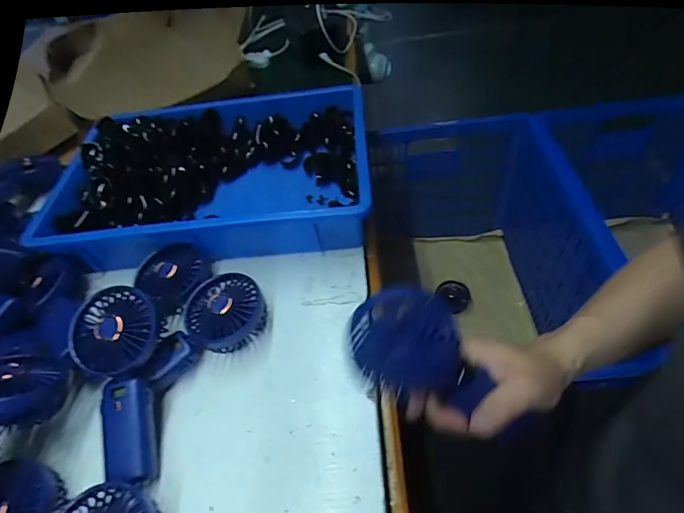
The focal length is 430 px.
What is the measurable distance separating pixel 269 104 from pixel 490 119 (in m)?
0.591

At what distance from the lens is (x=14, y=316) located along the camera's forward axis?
0.485 m

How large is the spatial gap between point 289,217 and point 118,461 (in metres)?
0.289

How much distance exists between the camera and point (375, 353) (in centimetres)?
32.0

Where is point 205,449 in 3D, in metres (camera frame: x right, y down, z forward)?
(-0.130, 0.184, 0.405)

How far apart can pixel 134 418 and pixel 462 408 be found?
29.9cm

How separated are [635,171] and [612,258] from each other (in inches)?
11.56

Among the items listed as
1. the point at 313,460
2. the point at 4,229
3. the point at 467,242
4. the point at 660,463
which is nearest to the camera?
the point at 660,463

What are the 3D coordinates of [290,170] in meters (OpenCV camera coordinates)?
(-0.080, -0.134, 0.661)

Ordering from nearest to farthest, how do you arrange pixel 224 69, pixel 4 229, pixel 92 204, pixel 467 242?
pixel 92 204, pixel 4 229, pixel 224 69, pixel 467 242

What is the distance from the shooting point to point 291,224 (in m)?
0.504

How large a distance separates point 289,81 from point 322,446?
83.9 cm

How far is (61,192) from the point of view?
581 millimetres

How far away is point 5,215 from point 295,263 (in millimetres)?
480

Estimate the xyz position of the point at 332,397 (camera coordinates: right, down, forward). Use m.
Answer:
(-0.009, 0.143, 0.430)

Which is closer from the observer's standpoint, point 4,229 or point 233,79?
point 4,229

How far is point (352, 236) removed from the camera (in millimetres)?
526

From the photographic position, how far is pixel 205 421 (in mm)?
421

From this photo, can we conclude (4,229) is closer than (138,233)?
No

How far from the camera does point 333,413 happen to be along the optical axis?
1.366 feet

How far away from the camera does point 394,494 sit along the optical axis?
0.384 meters

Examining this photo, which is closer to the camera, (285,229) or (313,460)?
(313,460)

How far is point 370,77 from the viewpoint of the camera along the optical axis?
140.5 centimetres
